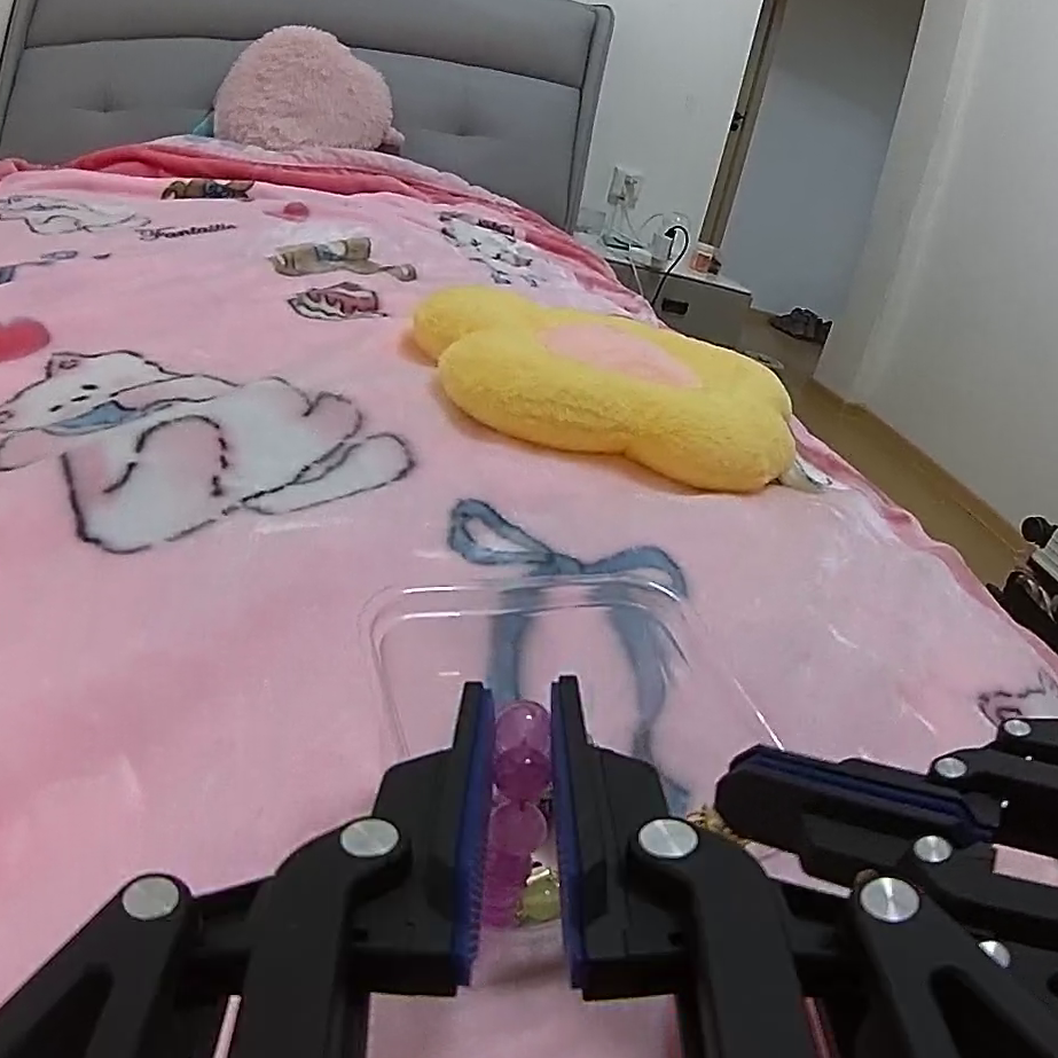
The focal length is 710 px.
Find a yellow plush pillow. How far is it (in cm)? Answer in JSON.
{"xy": [562, 378], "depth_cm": 45.0}
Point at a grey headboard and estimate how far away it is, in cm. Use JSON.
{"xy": [123, 48], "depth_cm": 116.7}
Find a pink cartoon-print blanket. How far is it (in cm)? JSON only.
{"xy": [33, 508], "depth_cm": 25.8}
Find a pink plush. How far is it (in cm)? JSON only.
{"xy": [295, 89], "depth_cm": 123.8}
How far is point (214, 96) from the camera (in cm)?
126.1
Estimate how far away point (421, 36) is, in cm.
138.2
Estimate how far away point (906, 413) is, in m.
2.343
